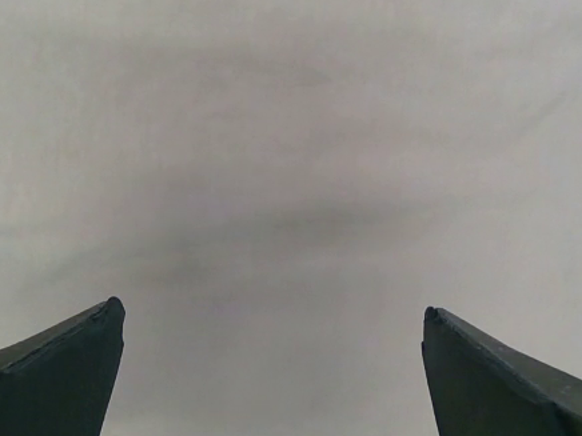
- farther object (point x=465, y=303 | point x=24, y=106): point x=465, y=303
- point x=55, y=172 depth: 226 millimeters
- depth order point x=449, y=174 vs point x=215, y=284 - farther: point x=449, y=174
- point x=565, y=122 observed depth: 318 millimeters
